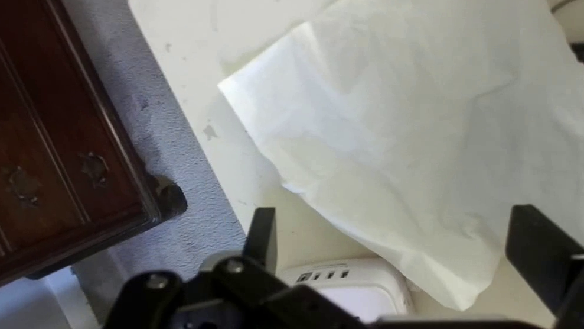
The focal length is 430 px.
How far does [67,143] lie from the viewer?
0.90 m

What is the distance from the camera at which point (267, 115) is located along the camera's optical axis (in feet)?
0.99

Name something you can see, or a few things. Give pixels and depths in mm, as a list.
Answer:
- paper towel [405,99]: 270 mm

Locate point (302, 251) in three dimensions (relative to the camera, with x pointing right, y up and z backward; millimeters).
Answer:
(8, -63, -314)

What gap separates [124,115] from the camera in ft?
3.49

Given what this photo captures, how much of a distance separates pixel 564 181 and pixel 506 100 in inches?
2.39

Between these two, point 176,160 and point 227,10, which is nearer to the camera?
point 227,10

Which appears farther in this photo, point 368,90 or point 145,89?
point 145,89

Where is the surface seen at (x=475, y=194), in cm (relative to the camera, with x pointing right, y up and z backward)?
(11.6, -1.9, -26.9)

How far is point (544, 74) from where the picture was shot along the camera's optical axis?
242 mm

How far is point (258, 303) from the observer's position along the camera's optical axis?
9.5 cm

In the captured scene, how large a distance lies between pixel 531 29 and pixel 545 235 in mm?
156

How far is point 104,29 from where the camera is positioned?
105.7cm

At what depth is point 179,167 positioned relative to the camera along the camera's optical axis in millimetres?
1025

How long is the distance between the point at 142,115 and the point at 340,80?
85.9 cm

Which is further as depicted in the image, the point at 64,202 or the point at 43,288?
the point at 43,288

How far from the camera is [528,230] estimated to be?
14.2 centimetres

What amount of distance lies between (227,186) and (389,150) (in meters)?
0.12
